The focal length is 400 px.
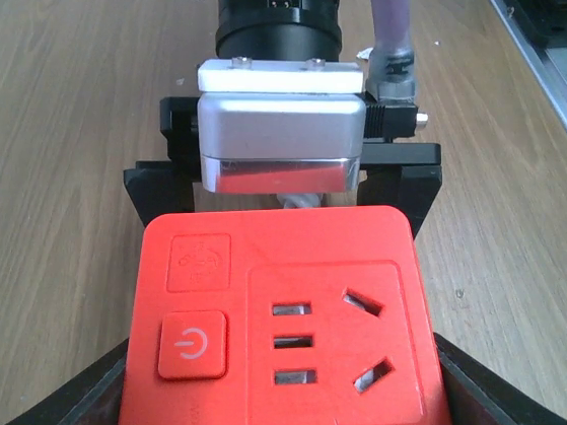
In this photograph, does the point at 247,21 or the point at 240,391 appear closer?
the point at 240,391

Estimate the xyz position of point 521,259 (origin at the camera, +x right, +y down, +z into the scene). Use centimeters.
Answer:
(13.5, 2.6, 22.2)

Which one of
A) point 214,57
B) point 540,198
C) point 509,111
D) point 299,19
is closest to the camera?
point 299,19

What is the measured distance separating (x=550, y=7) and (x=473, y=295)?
0.28m

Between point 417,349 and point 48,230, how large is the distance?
0.24 metres

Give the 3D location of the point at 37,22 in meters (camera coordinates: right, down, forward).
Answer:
(-0.225, -0.173, 0.362)

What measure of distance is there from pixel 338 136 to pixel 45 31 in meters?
0.37

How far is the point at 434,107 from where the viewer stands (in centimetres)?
28.7

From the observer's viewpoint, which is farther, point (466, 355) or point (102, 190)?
point (102, 190)

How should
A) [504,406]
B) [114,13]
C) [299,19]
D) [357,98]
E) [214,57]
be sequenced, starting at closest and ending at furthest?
[504,406]
[357,98]
[299,19]
[214,57]
[114,13]

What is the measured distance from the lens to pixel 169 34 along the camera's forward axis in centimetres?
34.4

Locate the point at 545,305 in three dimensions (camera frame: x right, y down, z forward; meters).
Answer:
(0.139, 0.049, 0.207)

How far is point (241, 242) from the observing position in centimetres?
8.4

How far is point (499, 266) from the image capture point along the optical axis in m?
0.22

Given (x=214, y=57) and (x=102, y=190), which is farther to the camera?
(x=214, y=57)

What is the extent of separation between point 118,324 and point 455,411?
0.19 meters

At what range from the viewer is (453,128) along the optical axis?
276 millimetres

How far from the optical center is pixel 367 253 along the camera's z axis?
83mm

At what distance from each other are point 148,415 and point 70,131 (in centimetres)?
27.2

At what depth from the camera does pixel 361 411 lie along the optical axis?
6.8cm

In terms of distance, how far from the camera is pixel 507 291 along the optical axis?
0.21m

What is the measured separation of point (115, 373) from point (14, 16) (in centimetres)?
42.5

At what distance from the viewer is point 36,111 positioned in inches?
11.84
